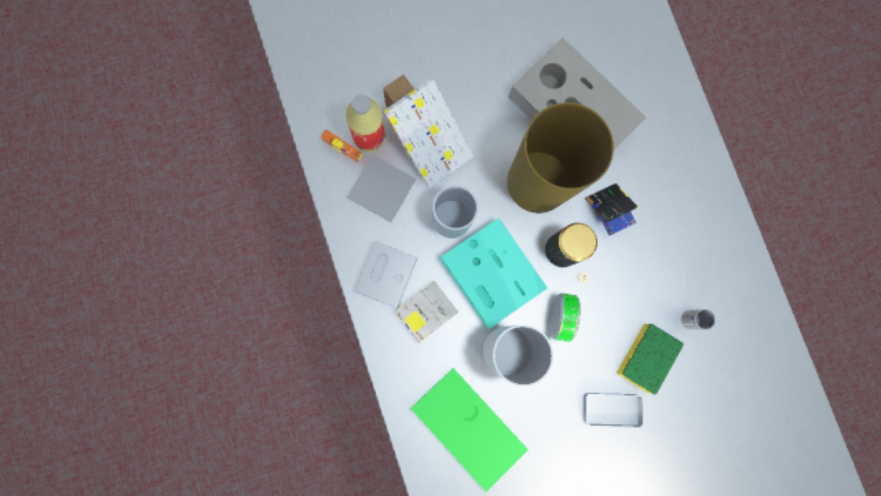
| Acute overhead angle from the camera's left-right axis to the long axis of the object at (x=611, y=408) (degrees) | 2 |
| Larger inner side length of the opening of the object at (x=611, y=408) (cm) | 10.0 |
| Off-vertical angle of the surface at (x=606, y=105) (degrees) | 90 |
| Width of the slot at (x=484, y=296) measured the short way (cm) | 1.7 |
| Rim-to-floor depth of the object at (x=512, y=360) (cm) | 15.8 |
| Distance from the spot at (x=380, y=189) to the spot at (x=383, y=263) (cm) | 14.0 |
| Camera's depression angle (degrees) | 82 |
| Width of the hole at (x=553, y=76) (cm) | 5.0 |
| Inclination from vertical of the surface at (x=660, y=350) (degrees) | 90 |
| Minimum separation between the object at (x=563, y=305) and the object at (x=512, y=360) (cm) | 3.2 |
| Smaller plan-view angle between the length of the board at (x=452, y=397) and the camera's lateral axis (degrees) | 47 |
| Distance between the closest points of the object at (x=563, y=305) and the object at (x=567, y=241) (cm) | 4.9 |
